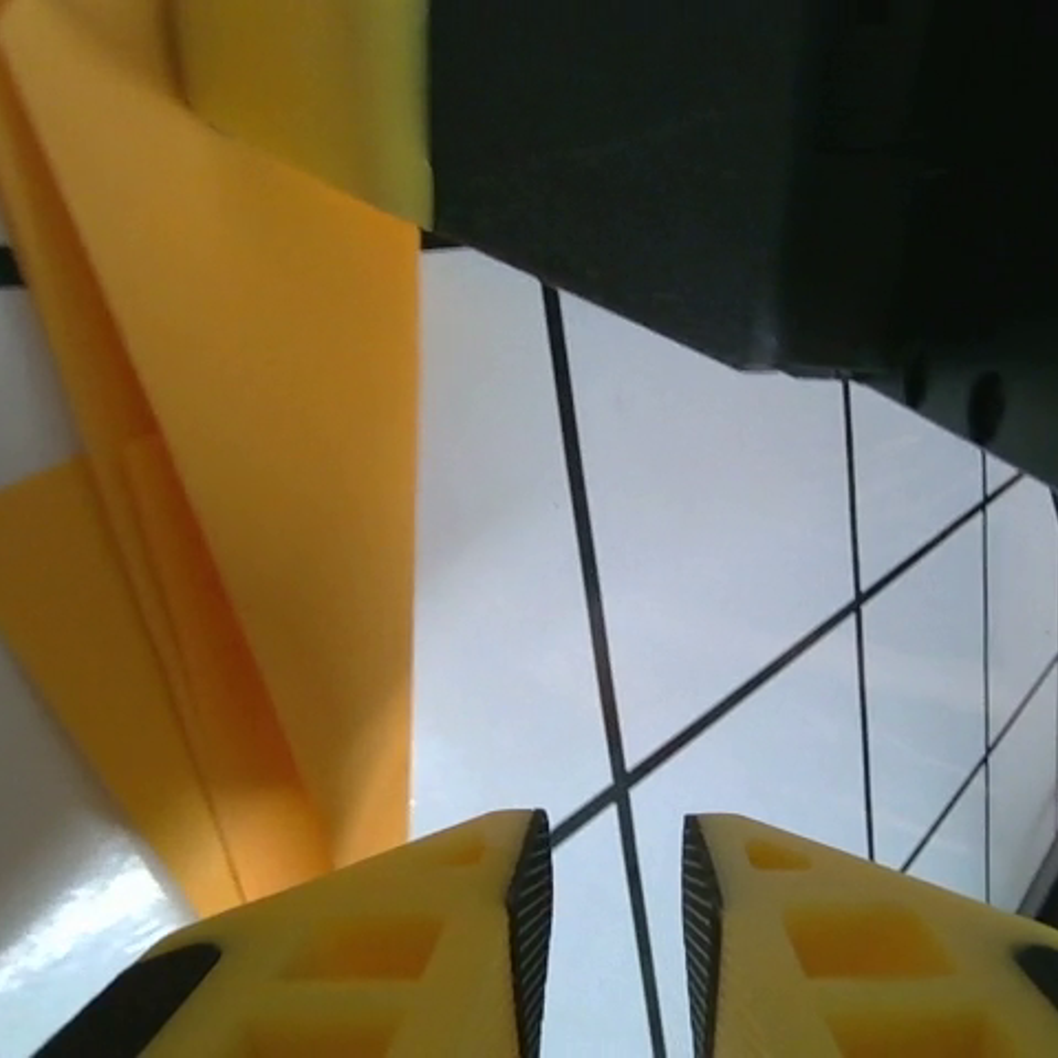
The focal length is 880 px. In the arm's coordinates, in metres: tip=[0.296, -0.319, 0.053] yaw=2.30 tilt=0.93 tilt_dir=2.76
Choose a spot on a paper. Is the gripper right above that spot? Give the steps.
Paper: pixel (236, 441)
Going straight down, the gripper lands at: (378, 759)
Error right in the image ≈ -0.019 m
Error up in the image ≈ 0.044 m
Image right, in the arm's axes = (cos(yaw), sin(yaw)) = (cos(2.30), sin(2.30)) = (-0.666, 0.746)
Image up, in the arm's axes = (-sin(yaw), cos(yaw)) = (-0.746, -0.666)
Move = error right * image right + error up * image up = -0.019 * (-0.666, 0.746) + 0.044 * (-0.746, -0.666) = (-0.020, -0.043) m
Goal = tip + move = (0.296, -0.319) + (-0.020, -0.043) = (0.276, -0.362) m
Length of the move = sqrt((-0.020)^2 + (-0.043)^2) = 0.047 m
Lined up (within 0.02 m)? 0.047 >= 0.02, so no
